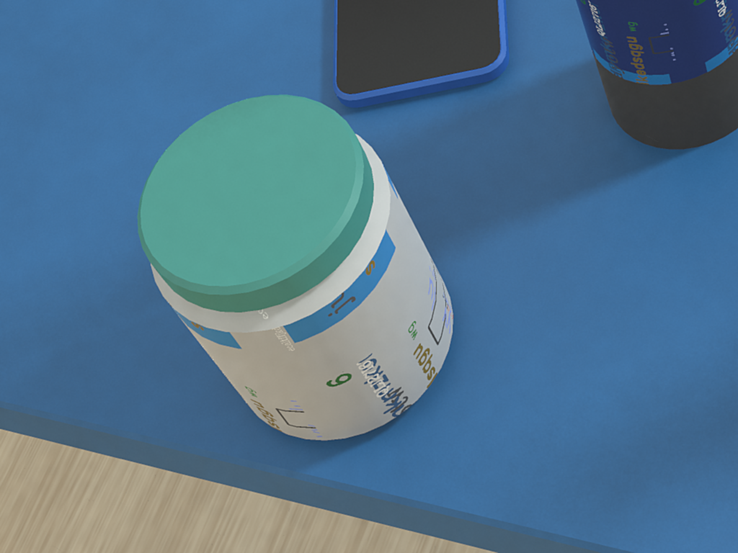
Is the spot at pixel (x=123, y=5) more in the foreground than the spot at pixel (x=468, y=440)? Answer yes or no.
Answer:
no
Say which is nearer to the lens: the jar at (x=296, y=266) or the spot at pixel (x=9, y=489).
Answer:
jar at (x=296, y=266)
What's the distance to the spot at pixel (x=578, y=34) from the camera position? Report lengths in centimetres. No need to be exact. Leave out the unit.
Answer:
68
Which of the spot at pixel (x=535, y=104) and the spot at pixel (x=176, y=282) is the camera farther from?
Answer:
spot at pixel (x=535, y=104)
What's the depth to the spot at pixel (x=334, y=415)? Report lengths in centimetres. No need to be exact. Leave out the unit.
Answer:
59
